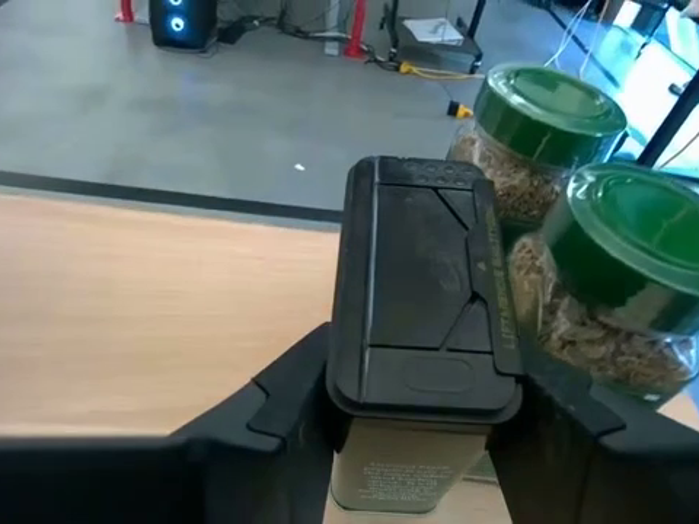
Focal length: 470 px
the point at x=657, y=69 depth: 10.9 ft
closest between the dark flip lid at x=425, y=277 and the point at x=248, y=121: the dark flip lid at x=425, y=277
measured depth of the point at x=436, y=152: 7.0 ft
camera range gap the point at x=439, y=106 over the point at x=474, y=189: 7.7 ft
measured depth of the point at x=24, y=198: 0.7 ft
depth to the point at x=242, y=200: 5.5 ft
Distance (the dark flip lid at x=425, y=277, the point at x=439, y=106): 8.3 ft
